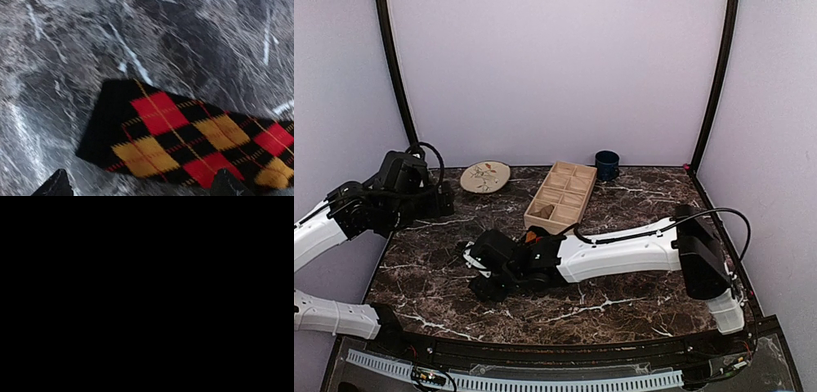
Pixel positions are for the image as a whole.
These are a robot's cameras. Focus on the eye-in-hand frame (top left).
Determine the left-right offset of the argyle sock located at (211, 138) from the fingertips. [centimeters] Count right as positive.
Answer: +6.3
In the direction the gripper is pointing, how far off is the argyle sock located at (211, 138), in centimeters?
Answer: 8.4
